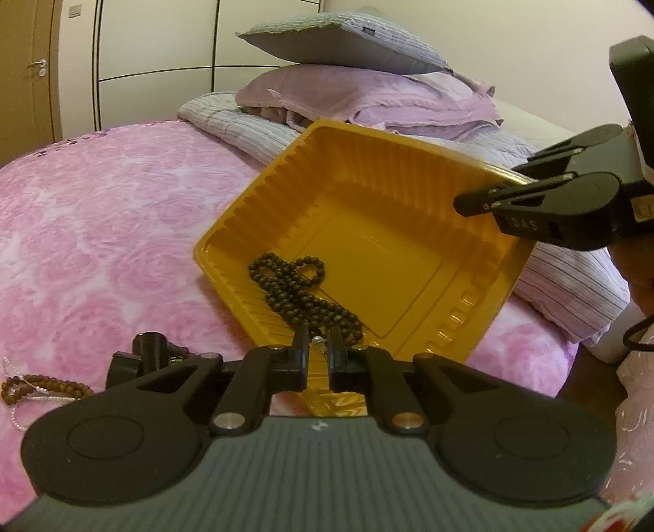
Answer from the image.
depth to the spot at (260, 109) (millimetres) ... 727
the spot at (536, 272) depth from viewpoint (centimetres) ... 28.5
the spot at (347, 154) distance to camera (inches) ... 12.7
